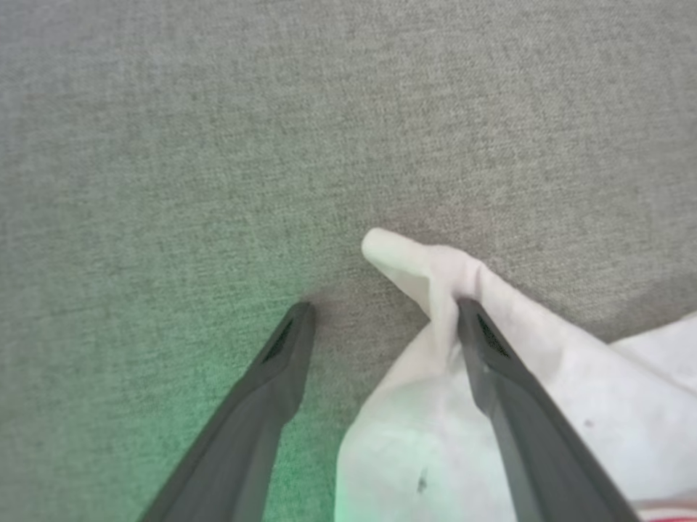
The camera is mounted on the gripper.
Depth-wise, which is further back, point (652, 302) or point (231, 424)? Point (652, 302).
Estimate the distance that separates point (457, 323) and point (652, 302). 2.7 inches.
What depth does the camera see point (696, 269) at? 4.0 inches.
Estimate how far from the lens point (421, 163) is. 4.2 inches.
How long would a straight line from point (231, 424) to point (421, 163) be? 3.3 inches.
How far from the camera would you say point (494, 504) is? 3.8 inches.
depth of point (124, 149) 4.2 inches.
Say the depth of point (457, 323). 3.8 inches.
